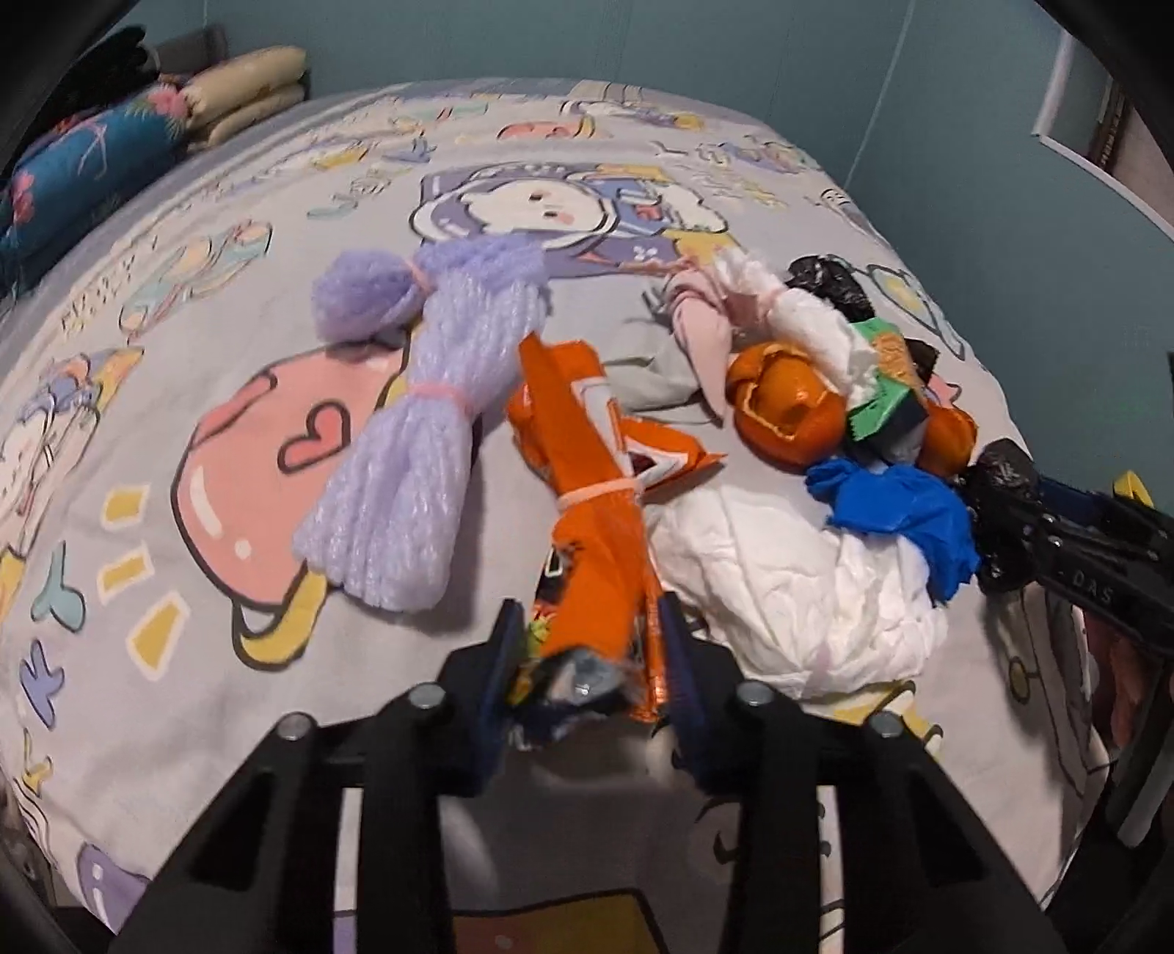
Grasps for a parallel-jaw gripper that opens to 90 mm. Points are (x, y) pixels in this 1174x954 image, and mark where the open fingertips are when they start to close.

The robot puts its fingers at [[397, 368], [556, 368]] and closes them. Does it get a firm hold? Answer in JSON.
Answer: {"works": true}

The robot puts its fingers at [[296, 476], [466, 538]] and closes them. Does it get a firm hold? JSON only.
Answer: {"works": false, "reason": "off_balance"}

